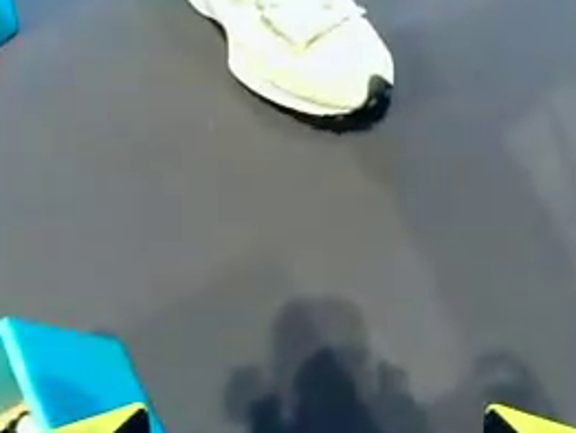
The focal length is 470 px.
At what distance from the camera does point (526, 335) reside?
1.042 ft

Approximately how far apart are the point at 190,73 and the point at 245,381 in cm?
28.2

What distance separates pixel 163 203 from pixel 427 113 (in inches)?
9.40

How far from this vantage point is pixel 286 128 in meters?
0.393

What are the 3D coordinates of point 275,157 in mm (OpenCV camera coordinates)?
(-10, -49, 385)

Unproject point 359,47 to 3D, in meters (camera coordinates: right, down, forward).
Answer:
(0.053, -0.130, 0.336)

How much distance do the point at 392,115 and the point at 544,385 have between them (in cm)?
25.8

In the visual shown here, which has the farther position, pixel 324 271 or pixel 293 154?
pixel 293 154

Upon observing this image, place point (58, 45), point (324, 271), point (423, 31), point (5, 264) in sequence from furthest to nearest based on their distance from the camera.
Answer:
point (58, 45) → point (423, 31) → point (5, 264) → point (324, 271)

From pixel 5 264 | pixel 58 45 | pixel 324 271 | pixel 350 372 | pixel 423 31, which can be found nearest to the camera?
pixel 350 372

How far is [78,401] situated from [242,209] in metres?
0.197

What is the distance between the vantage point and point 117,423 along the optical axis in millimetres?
92

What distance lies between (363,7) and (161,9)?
0.705 ft

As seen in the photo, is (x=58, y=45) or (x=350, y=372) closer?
(x=350, y=372)

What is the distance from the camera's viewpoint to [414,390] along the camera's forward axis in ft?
1.034

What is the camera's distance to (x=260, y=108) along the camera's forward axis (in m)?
0.402

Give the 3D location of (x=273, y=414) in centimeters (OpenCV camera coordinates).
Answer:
(-1.2, 14.5, 32.0)

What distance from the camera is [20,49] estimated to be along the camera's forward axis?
470mm

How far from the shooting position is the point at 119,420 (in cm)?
9.3

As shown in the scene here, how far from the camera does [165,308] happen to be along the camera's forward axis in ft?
1.160

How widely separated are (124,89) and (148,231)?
15.4 cm

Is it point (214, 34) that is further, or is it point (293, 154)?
point (214, 34)

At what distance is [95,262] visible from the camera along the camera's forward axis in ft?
1.222
